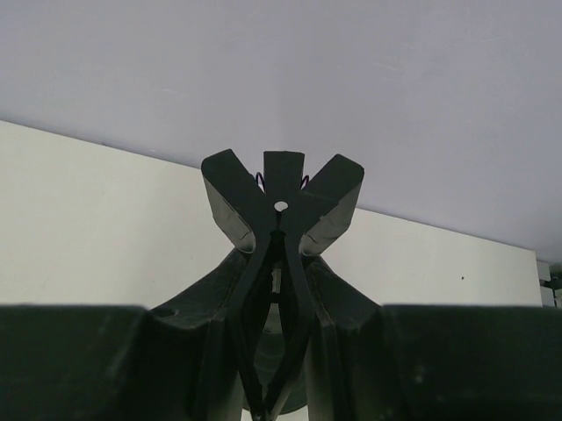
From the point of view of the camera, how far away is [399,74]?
0.211 metres

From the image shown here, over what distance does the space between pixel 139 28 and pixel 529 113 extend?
0.256m

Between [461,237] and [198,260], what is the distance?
27.1 cm

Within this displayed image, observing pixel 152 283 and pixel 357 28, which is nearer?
pixel 357 28

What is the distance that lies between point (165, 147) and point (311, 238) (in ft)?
0.916

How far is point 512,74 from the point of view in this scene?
0.642 feet

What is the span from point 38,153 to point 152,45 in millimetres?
196

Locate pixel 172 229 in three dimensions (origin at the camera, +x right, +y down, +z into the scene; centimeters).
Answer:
(-10.3, 1.8, 32.3)

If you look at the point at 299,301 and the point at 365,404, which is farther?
the point at 299,301

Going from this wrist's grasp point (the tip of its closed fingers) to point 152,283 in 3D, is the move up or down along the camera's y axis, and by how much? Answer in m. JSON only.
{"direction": "down", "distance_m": 0.047}

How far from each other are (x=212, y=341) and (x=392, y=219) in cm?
32.2

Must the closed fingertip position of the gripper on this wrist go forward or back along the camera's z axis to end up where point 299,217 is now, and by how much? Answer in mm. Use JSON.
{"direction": "back", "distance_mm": 53}

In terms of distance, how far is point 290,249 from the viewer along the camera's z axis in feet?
0.291

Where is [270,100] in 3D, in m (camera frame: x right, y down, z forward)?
(-0.009, -0.081, 0.254)

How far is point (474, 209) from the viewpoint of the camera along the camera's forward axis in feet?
1.055

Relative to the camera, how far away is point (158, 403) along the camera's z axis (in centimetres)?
4.6

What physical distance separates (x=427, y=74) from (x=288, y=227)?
0.168 m

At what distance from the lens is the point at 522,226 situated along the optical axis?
1.083 feet

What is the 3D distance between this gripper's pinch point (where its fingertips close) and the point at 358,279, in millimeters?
199

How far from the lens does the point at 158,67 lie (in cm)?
24.7

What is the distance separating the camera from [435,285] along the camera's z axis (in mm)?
336

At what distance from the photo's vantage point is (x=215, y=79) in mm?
246

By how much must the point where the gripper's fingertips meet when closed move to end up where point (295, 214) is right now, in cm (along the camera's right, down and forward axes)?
(0.6, -1.7, -5.3)

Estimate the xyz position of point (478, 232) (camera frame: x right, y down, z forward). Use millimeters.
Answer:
(205, 24, 358)

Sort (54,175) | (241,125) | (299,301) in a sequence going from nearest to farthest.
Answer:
(299,301)
(241,125)
(54,175)

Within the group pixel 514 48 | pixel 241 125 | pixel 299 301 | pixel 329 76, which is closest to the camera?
pixel 299 301

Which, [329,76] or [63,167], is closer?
[329,76]
